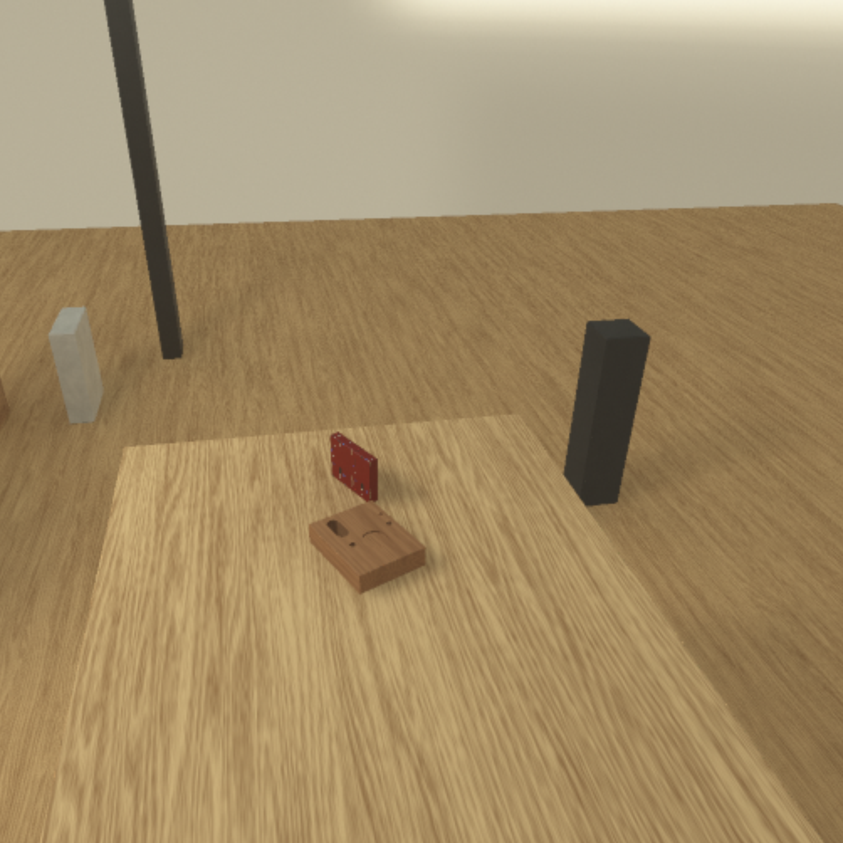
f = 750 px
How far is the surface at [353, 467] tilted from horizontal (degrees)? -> 90°.
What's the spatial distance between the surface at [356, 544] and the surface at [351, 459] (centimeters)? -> 17.5 centimeters.
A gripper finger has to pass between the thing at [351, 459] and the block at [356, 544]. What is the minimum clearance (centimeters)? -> 3.3 centimeters.
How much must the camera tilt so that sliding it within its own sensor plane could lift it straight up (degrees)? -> 29°.
